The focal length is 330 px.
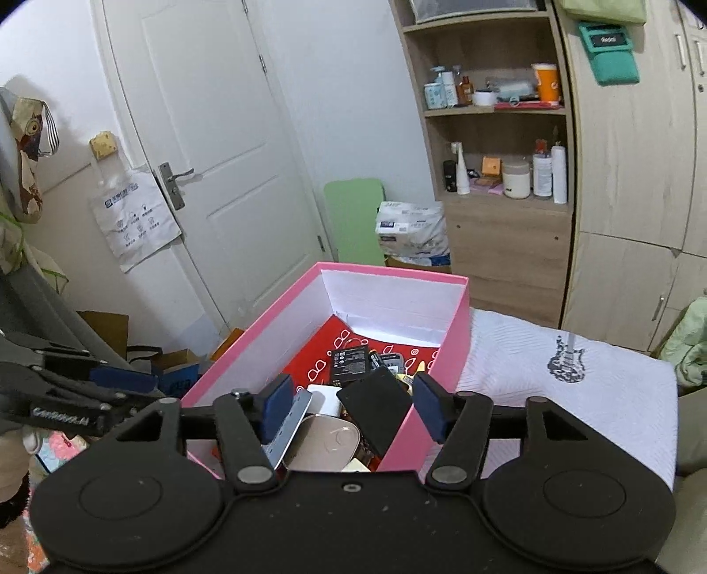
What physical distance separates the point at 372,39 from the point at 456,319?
133.4cm

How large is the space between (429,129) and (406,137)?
0.39 m

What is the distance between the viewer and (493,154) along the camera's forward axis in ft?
3.43

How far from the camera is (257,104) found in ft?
4.36

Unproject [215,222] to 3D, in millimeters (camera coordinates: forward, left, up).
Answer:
(1311, 588, 363)

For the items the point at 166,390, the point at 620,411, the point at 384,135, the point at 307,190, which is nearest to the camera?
the point at 620,411

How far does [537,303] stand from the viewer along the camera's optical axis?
3.496 ft

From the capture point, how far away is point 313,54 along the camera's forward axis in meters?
1.19

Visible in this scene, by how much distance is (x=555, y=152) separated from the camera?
77.6 centimetres

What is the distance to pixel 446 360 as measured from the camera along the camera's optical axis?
0.927 ft

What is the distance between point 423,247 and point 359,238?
51.7 cm

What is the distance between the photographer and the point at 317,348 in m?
0.40

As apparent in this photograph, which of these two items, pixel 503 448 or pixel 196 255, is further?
pixel 196 255

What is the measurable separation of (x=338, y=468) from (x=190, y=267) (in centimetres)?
121.9

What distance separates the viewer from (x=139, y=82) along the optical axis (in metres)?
0.83

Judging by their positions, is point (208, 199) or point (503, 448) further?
point (208, 199)

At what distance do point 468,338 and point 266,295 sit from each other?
4.569ft

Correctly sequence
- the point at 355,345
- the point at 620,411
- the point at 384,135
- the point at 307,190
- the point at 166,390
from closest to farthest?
the point at 620,411
the point at 355,345
the point at 166,390
the point at 384,135
the point at 307,190

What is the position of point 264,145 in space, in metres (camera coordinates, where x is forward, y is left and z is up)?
(1.430, 0.426, 0.780)

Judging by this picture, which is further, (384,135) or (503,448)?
(384,135)

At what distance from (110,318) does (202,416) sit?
114.9 cm

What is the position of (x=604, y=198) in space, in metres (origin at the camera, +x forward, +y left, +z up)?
(0.684, -0.709, 0.303)

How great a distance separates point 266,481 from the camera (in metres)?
0.05
